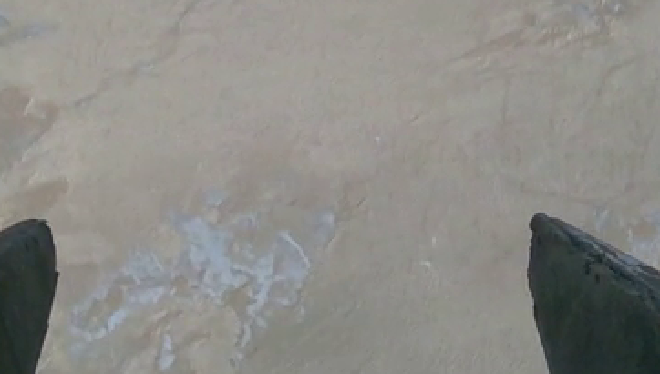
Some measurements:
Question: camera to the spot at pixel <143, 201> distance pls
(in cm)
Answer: 23.1 cm

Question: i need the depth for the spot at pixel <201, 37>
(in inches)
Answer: 10.2 in

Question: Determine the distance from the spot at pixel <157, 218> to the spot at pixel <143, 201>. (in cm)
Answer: 0.7 cm

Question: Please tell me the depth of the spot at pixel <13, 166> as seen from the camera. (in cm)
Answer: 23.5 cm

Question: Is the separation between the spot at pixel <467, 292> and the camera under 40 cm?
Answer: yes

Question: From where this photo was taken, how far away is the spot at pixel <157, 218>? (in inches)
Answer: 9.0 in

